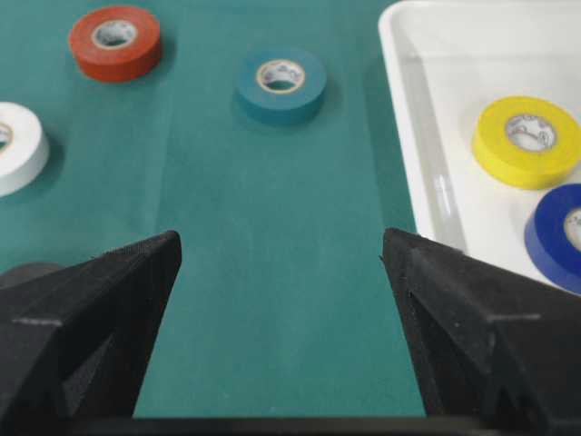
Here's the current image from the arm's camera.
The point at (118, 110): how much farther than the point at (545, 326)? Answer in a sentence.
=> The gap is 374 millimetres.
